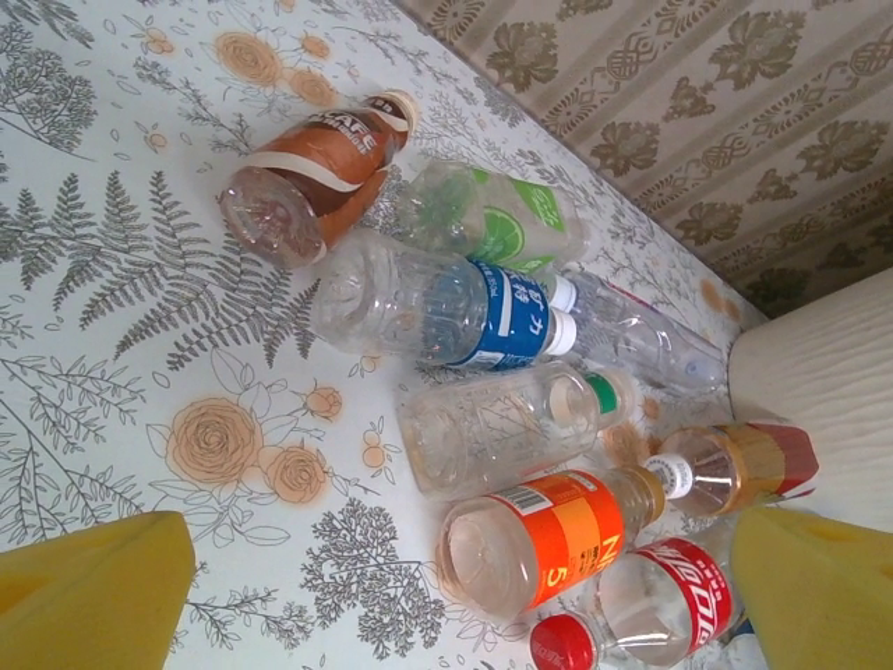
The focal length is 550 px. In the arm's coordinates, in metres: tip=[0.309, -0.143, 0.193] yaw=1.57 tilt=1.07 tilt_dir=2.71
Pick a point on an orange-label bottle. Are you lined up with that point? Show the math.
Orange-label bottle: at (572, 517)
Where the gripper would land if lowered vertically: (199, 581)
Error right in the picture ≈ 0.158 m
Error up in the picture ≈ 0.031 m
Picture right, in the arm's axes = (cos(yaw), sin(yaw)) = (cos(1.57), sin(1.57)) = (0.001, 1.000)
Picture up, in the arm's axes = (-sin(yaw), cos(yaw)) = (-1.000, 0.001)
Move = error right × picture right + error up × picture up = 0.158 × (0.001, 1.000) + 0.031 × (-1.000, 0.001) = (-0.031, 0.158) m
New position = tip + move = (0.309, -0.143) + (-0.031, 0.158) = (0.278, 0.015) m
Distance to move = √((-0.031)² + 0.158²) = 0.161 m
Lined up (within 0.02 m)? 0.161 ≥ 0.02, so no
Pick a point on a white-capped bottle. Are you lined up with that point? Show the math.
White-capped bottle: at (479, 433)
Where the gripper would land if lowered vertically: (199, 581)
Error right in the picture ≈ 0.109 m
Error up in the picture ≈ 0.069 m
Picture right, in the arm's axes = (cos(yaw), sin(yaw)) = (cos(1.57), sin(1.57)) = (0.001, 1.000)
Picture up, in the arm's axes = (-sin(yaw), cos(yaw)) = (-1.000, 0.001)
Move = error right × picture right + error up × picture up = 0.109 × (0.001, 1.000) + 0.069 × (-1.000, 0.001) = (-0.069, 0.109) m
New position = tip + move = (0.309, -0.143) + (-0.069, 0.109) = (0.240, -0.034) m
Distance to move = √((-0.069)² + 0.109²) = 0.129 m
Lined up (within 0.02 m)? 0.129 ≥ 0.02, so no
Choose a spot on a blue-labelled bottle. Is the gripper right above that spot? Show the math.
Blue-labelled bottle: at (395, 299)
Where the gripper would land if lowered vertically: (199, 581)
Error right in the picture ≈ 0.050 m
Error up in the picture ≈ 0.120 m
Picture right, in the arm's axes = (cos(yaw), sin(yaw)) = (cos(1.57), sin(1.57)) = (0.001, 1.000)
Picture up, in the arm's axes = (-sin(yaw), cos(yaw)) = (-1.000, 0.001)
Move = error right × picture right + error up × picture up = 0.050 × (0.001, 1.000) + 0.120 × (-1.000, 0.001) = (-0.120, 0.050) m
New position = tip + move = (0.309, -0.143) + (-0.120, 0.050) = (0.189, -0.093) m
Distance to move = √((-0.120)² + 0.050²) = 0.130 m
Lined up (within 0.02 m)? 0.130 ≥ 0.02, so no
